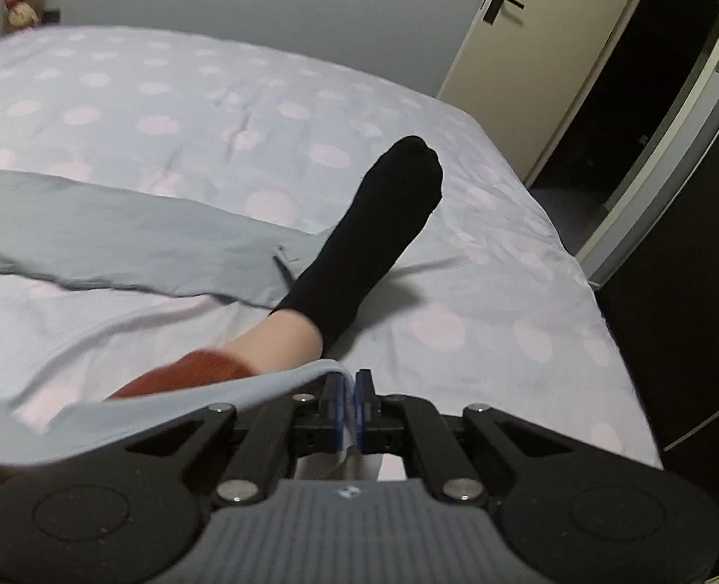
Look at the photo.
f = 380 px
Q: Please report the distance between the lens and the bed seen at (203, 96). A rough figure will do.
A: 62cm.
Q: For this photo, is the black sock seen at (373, 229) or the surface at (426, 313) closer to the camera?
A: The black sock seen at (373, 229).
Q: Is it the surface at (122, 379) or the surface at (513, 315) that's farther from the camera?
A: The surface at (513, 315).
Q: Can you tell if the surface at (433, 2) is more than 300cm away from the camera? Return a boolean.
A: False
Q: Give the depth of the surface at (587, 189) relative to the camera. A rough figure will do.
A: 267cm.
Q: What's the camera's distance to the surface at (208, 272)? A rough figure will do.
A: 37cm.
Q: From this vantage point, how far off is the surface at (392, 369)? A rough figure will do.
A: 37cm.
